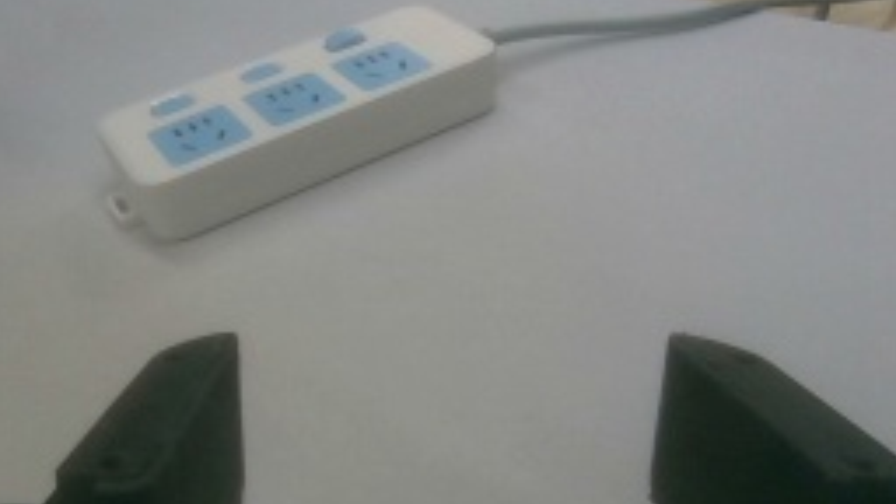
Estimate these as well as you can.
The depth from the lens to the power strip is 11.4 inches.
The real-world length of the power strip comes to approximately 6.3 inches.
